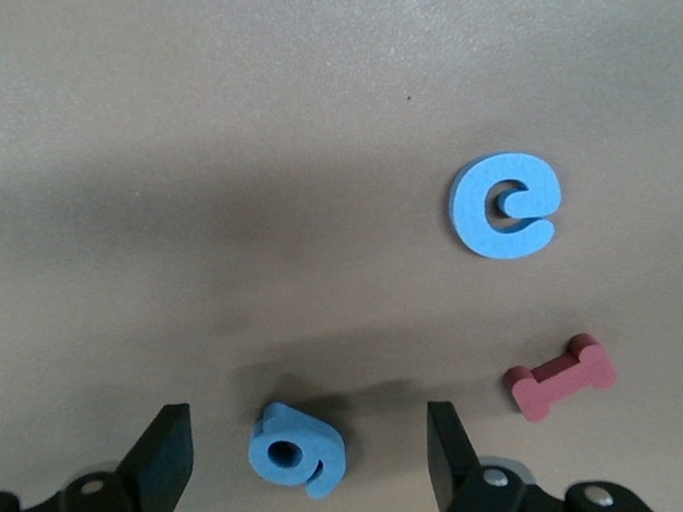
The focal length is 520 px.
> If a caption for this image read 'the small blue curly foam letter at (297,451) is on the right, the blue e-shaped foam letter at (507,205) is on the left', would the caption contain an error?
yes
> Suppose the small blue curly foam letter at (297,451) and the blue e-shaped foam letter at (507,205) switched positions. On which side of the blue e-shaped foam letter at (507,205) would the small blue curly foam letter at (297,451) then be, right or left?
right
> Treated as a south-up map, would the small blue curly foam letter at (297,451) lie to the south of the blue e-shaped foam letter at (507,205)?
no
